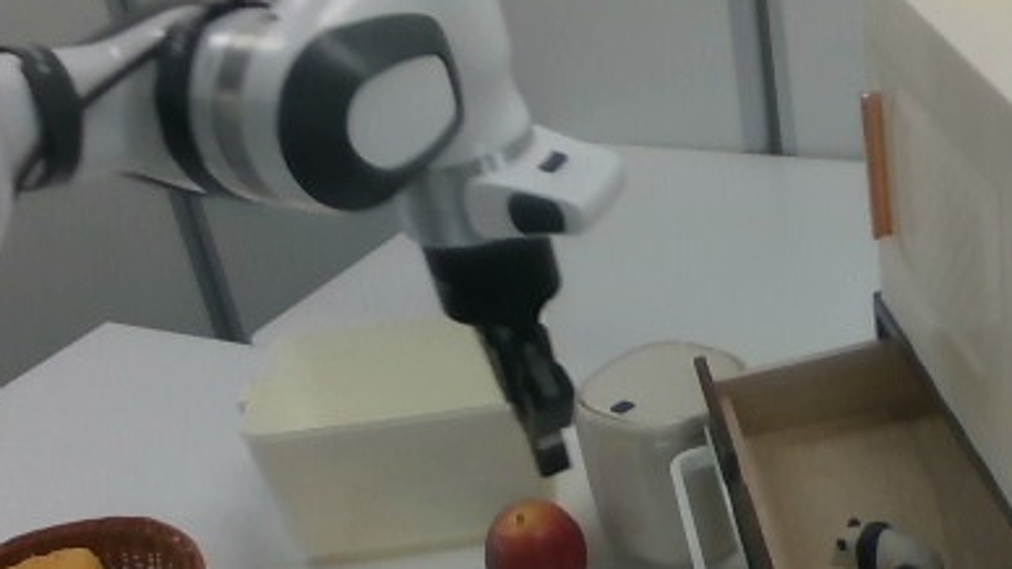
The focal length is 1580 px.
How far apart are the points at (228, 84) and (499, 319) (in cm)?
20.9
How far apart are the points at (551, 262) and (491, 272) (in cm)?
4.2
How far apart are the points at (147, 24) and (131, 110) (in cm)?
5.1
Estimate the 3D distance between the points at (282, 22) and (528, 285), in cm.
20.5
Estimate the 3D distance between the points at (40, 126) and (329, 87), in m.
0.14
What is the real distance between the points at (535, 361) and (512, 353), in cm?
1.5
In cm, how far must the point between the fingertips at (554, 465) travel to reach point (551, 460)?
2.0
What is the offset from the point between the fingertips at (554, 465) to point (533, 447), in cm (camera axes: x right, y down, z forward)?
-1.1, -1.1, -2.2
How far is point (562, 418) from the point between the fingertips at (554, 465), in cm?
5.9
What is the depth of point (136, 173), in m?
0.82
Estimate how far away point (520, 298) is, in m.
0.91
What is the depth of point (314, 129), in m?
0.75
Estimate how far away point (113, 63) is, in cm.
79.1
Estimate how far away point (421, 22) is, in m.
0.79
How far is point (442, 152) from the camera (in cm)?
84.4
